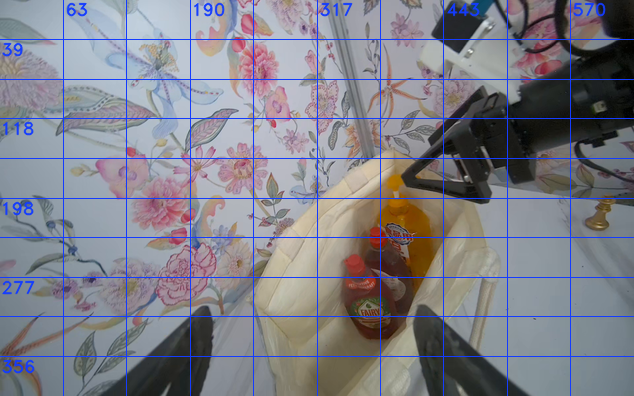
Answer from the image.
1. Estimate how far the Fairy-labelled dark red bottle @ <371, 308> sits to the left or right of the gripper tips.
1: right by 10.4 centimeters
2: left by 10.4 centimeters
1
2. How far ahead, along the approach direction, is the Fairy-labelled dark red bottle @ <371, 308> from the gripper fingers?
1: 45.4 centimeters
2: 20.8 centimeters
2
